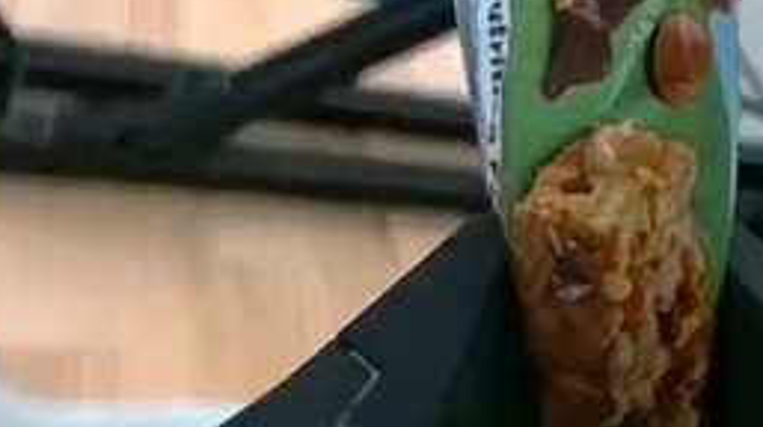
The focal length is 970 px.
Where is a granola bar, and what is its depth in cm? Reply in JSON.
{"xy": [601, 395], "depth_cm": 8.6}
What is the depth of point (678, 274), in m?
0.085
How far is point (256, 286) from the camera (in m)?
0.423
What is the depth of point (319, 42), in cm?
42.1
